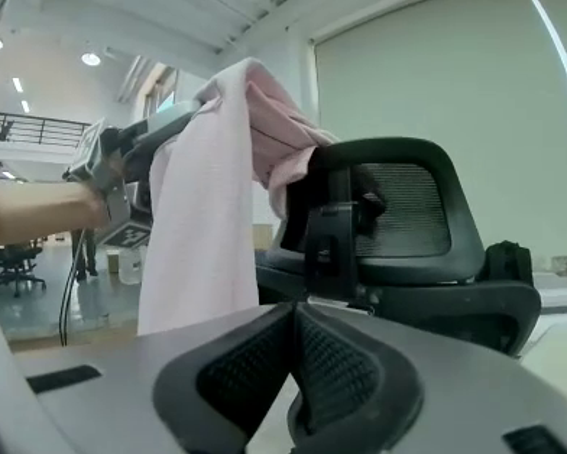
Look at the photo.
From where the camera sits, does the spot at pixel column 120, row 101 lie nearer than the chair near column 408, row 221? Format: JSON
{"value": false}
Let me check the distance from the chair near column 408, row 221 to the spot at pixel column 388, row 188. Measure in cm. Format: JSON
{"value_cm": 5.1}
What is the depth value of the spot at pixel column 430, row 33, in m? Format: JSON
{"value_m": 0.940}
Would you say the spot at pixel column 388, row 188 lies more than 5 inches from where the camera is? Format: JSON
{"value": true}
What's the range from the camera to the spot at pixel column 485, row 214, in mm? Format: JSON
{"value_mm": 963}
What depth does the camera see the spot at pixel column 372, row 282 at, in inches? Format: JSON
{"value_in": 10.1}
